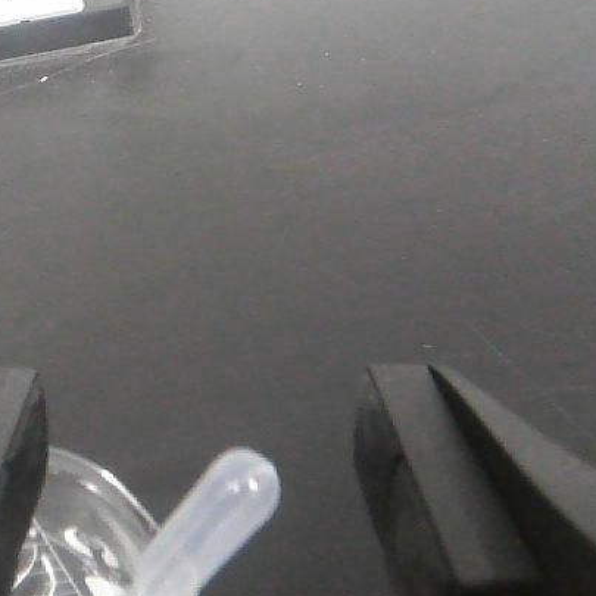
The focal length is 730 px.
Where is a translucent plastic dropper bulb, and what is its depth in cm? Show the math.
Location: (218, 506)
Endpoints: (173, 514), (228, 560)
Span in the image = √((228 - 173)² + (560 - 514)²) = 72 px
True span ≈ 1.2 cm
Depth = focal length × true span / span in the image = 730 × 1.2 / 72 = 12.2 cm
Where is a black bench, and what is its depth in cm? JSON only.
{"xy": [321, 159], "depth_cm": 38.0}
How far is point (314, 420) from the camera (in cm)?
26.3
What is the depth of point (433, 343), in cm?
28.1
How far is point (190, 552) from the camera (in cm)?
12.5
